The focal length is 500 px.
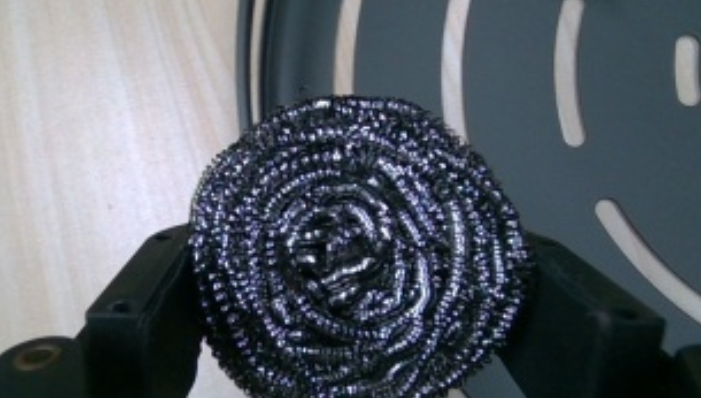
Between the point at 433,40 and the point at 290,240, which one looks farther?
the point at 433,40

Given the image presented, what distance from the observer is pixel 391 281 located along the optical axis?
0.218 ft

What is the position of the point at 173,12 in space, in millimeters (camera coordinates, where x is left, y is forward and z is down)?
(73, 201, -76)

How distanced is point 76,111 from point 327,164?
0.560 feet

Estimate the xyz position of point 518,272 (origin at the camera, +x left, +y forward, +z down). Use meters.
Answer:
(-0.023, 0.071, 0.010)

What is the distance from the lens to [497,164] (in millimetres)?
187

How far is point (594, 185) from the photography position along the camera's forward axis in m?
0.185

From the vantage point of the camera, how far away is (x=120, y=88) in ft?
0.647

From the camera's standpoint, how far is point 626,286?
17.9 centimetres

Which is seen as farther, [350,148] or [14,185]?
[14,185]

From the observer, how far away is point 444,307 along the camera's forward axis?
0.221ft

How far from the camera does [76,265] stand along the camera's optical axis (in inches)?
7.37

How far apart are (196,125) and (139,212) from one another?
0.041m

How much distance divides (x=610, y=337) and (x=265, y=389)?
4.6 centimetres

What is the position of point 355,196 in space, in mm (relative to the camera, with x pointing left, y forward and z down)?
(0, 68, 0)

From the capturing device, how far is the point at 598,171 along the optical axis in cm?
18.6

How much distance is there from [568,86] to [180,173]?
5.82 inches

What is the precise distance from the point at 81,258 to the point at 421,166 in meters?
0.168

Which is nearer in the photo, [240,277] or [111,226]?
[240,277]

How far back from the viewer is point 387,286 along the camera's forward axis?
0.066 meters

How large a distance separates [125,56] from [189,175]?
59 millimetres
